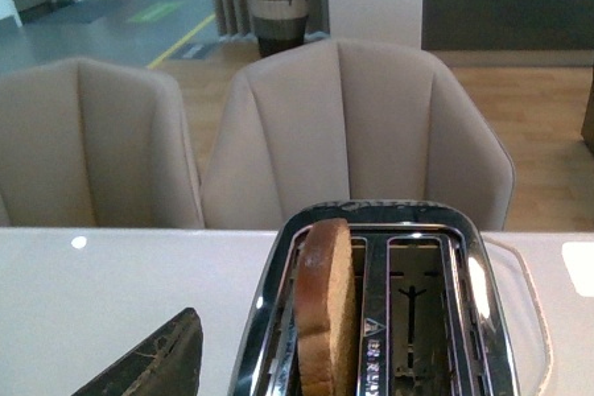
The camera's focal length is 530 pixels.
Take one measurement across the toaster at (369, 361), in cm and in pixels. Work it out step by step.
Real span: about 14.9 cm
Edge pixels: (236, 361), (514, 361)
Apparent span = 514 - 236 = 278 px
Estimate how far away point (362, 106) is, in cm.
87.4
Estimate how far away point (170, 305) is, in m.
0.601
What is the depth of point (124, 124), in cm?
80.8
